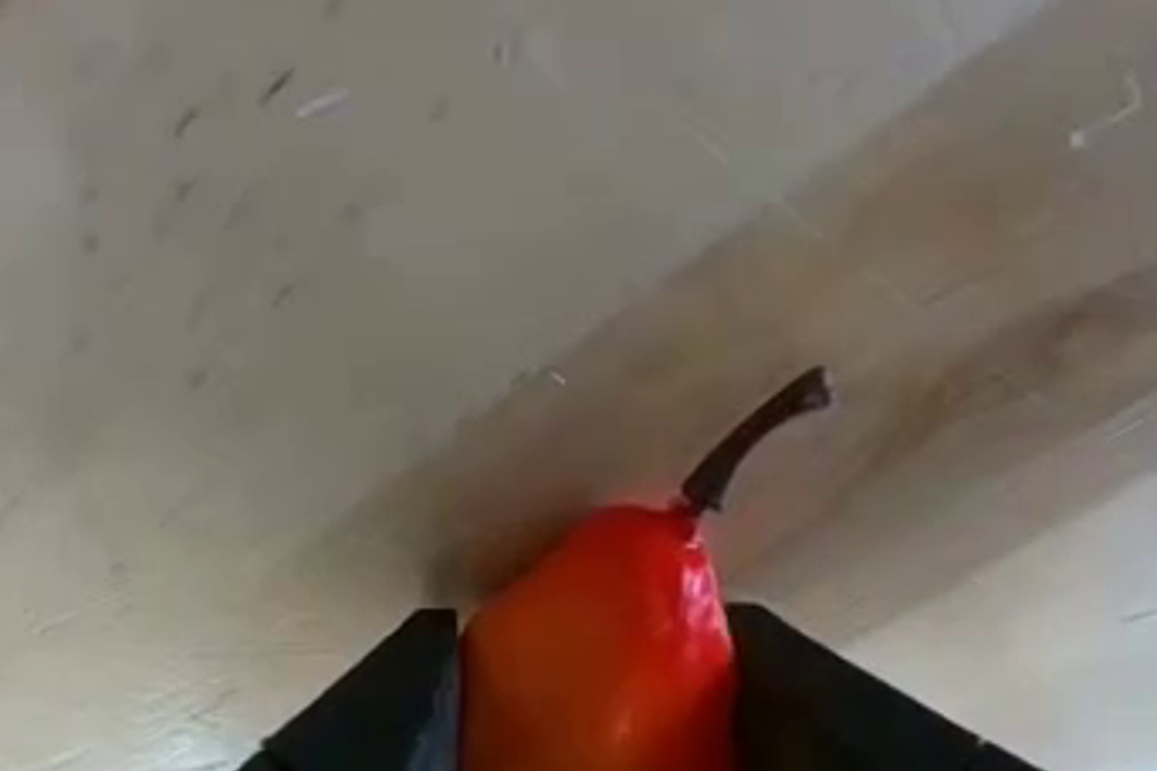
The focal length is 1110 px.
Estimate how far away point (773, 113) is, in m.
0.074
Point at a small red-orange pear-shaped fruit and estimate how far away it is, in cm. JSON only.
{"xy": [593, 708], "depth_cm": 9.2}
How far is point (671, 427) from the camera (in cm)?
9.6
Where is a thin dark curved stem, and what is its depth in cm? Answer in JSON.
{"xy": [759, 434], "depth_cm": 9.8}
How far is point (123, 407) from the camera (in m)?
0.086
